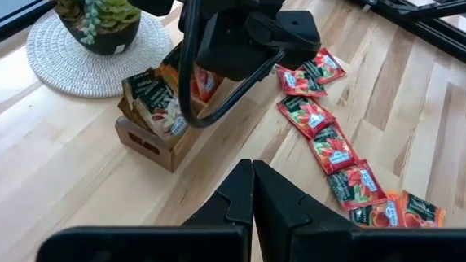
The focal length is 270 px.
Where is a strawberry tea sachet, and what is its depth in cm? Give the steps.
Pixel: (336, 155)
Edges: (321, 132), (343, 168)
Span in pixels = √((343 - 321)² + (168 - 132)²) = 42 px
Actual span ≈ 6.0 cm
Distance = focal length · actual span / span in pixels = 270 · 6.0 / 42 = 38.6 cm
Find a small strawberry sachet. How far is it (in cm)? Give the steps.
Pixel: (309, 117)
Edges: (288, 97), (322, 129)
Span in pixels = √((322 - 288)² + (129 - 97)²) = 47 px
Actual span ≈ 7.1 cm
Distance = focal length · actual span / span in pixels = 270 · 7.1 / 47 = 40.8 cm
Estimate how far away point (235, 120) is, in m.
0.38
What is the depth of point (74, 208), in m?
0.29
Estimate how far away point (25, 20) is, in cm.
37.8
